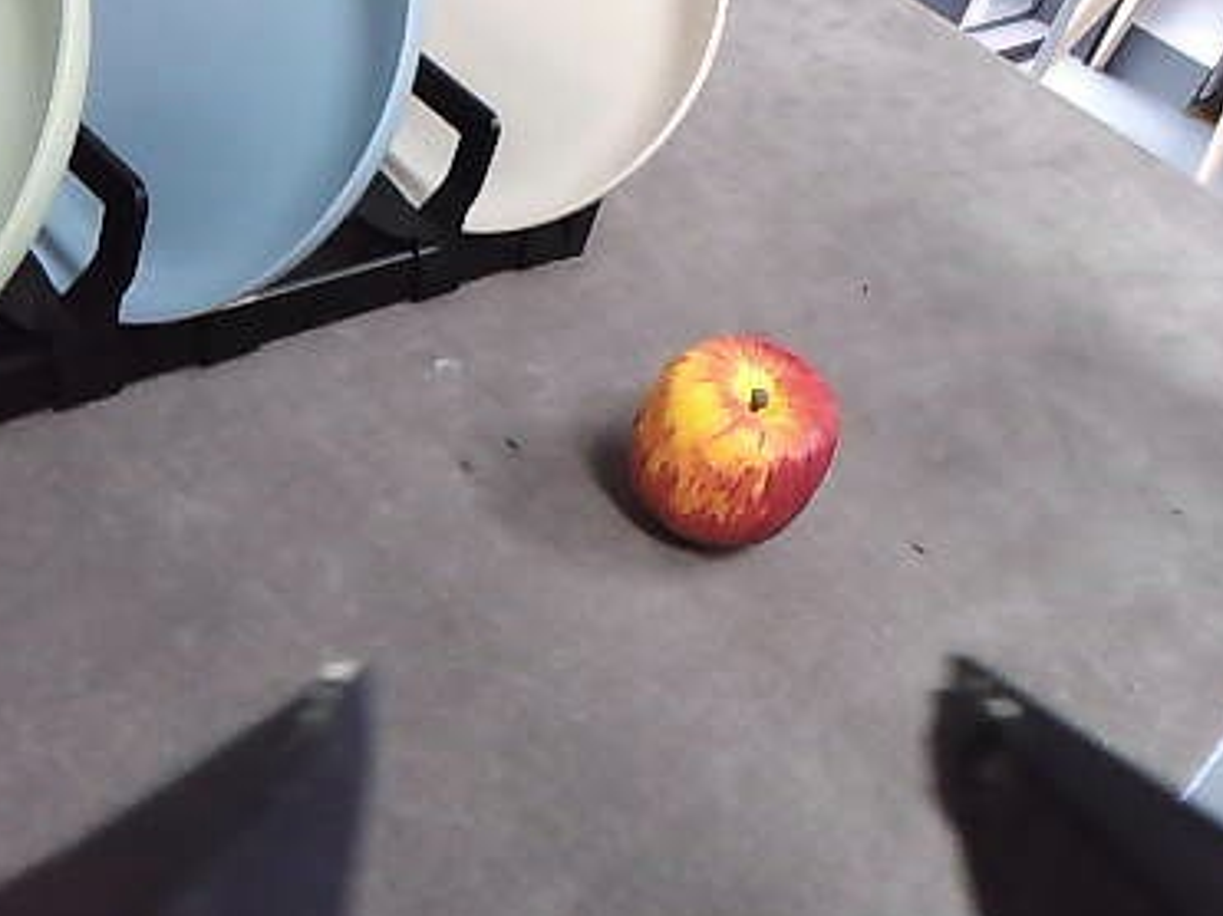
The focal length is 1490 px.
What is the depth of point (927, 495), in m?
0.629
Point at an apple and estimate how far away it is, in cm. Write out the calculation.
Pixel: (740, 416)
Endpoints: (673, 529), (790, 353)
Size in pixels = sqrt((790 - 673)^2 + (529 - 353)^2) = 211 px
Real size: about 7.8 cm
Distance = focal length * real size / size in pixels = 1490 * 7.8 / 211 = 55.1 cm
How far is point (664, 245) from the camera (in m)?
0.715
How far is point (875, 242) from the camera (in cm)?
79.1
